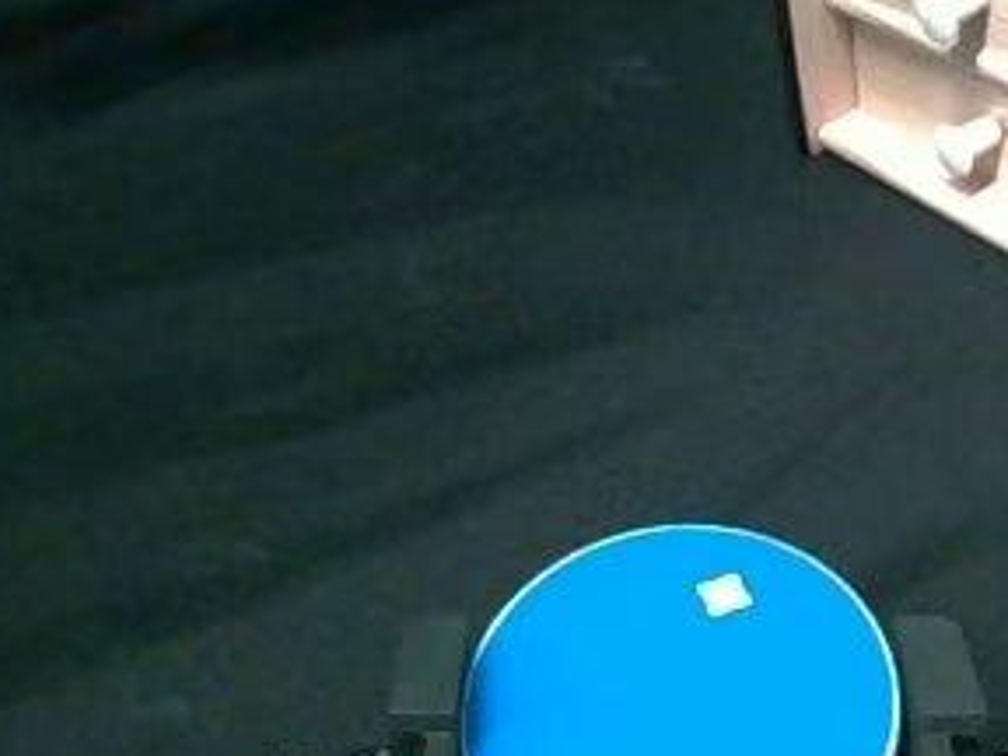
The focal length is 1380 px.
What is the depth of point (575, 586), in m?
0.157
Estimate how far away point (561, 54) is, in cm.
43.8
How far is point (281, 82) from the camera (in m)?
0.458
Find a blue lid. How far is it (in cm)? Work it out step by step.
Pixel: (684, 691)
Edge pixels: (467, 710), (897, 710)
Span in pixels = 897 - 467 = 430 px
Physical span ≈ 4.5 cm
Distance = focal length × physical span / span in pixels = 1380 × 4.5 / 430 = 14.4 cm
